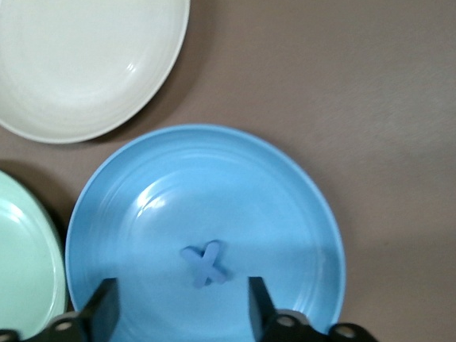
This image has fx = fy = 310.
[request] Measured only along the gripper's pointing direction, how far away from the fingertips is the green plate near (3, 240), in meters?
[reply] ~0.121 m
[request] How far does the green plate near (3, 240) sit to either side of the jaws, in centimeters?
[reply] Left: 17.4 cm
